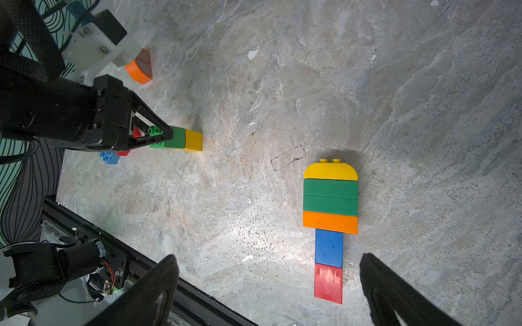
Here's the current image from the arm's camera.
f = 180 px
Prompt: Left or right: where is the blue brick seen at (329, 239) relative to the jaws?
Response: Right

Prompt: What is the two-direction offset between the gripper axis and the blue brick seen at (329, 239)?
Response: Right 3.0 inches, down 3.6 inches

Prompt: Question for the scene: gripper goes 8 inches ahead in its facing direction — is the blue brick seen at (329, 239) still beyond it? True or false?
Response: False

